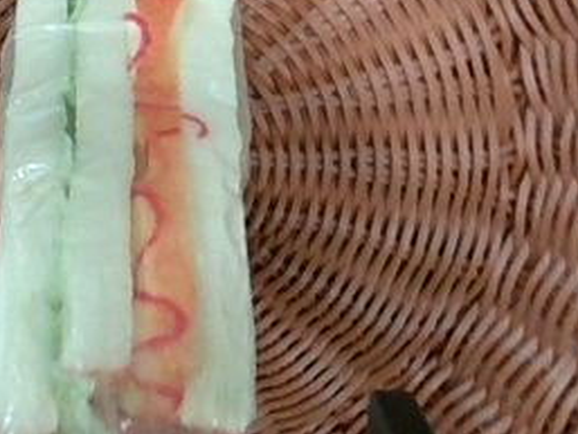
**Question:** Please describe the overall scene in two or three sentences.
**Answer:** A packaged food item resembling sandwiches, with pale bread, an orange filling and thin red squiggles of sauce, lies at the left of the view. It rests on a brown woven wicker surface that fills the rest of the image. A small dark object protrudes at the bottom edge.

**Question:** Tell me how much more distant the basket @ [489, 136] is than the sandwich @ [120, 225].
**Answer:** Roughly 10.4 centimetres.

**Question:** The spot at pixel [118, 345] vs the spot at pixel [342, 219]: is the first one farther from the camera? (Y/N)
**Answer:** N.

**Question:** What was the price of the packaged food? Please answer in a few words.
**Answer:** The photo cannot tell that.

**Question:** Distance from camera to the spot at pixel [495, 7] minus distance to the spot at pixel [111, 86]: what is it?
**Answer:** 8.0 centimetres farther.

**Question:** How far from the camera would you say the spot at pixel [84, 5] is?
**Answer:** The camera is 18.5 centimetres from the spot at pixel [84, 5].

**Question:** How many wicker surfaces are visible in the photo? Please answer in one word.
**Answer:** One.

